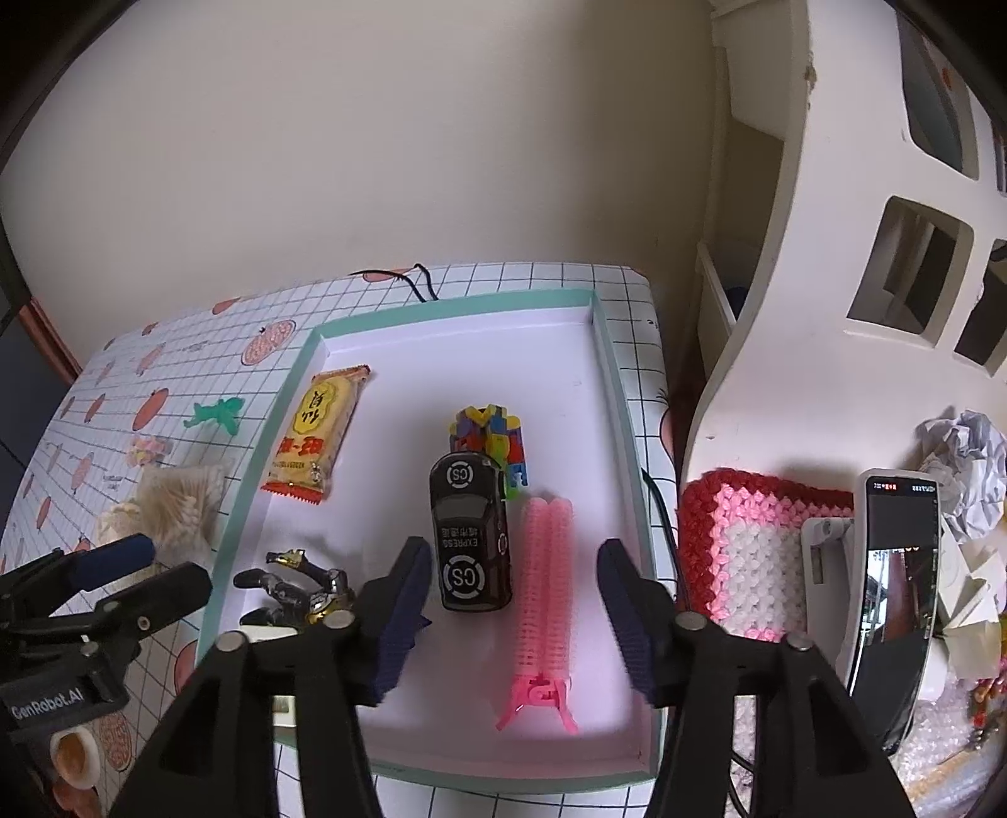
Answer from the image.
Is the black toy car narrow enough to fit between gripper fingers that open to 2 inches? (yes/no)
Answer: Yes
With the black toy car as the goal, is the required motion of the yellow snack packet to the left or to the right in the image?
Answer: Right
